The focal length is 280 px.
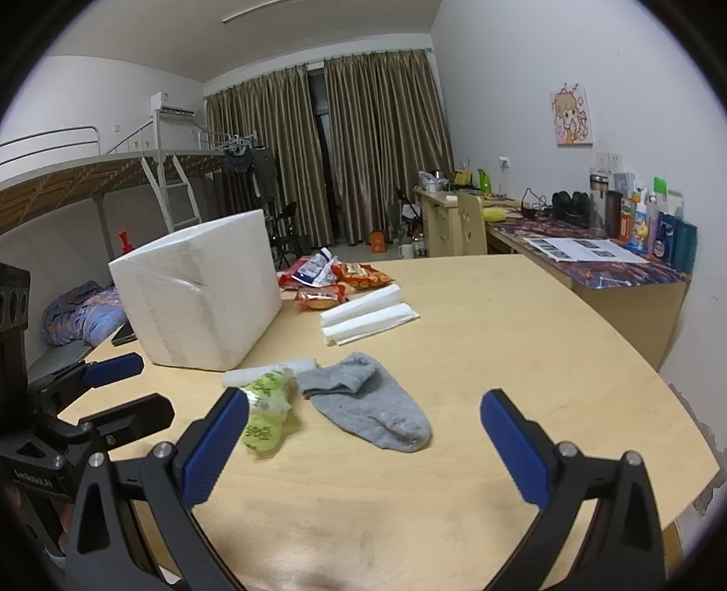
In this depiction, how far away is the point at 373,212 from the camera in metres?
3.46

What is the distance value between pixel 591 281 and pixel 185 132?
14.146 ft

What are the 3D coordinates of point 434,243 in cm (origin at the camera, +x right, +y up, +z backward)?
(63.2, 59.2, -240.5)

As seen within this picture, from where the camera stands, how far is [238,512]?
0.466ft

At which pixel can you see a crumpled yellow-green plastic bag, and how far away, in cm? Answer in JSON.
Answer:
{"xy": [268, 409], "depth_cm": 19.6}

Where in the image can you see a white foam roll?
(268, 371)

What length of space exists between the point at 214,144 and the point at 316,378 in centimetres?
429.1

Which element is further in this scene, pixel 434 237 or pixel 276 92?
pixel 276 92

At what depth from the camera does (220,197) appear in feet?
11.50

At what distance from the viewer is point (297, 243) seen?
10.577 feet

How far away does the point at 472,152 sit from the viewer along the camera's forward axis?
7.523 ft

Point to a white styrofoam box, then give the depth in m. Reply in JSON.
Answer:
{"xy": [200, 296], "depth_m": 0.249}

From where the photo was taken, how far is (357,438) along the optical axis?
202 mm

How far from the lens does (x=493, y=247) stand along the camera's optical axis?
0.87 m

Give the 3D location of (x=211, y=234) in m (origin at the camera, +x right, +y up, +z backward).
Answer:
(-0.160, 0.079, -0.255)

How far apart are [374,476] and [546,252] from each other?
61.1 cm

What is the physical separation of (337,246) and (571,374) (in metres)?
3.70

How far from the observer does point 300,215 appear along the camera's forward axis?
359.5 centimetres

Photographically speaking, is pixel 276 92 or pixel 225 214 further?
pixel 225 214

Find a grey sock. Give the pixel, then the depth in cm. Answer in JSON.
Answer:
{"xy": [368, 400], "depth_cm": 22.3}

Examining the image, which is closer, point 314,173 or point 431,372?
point 431,372
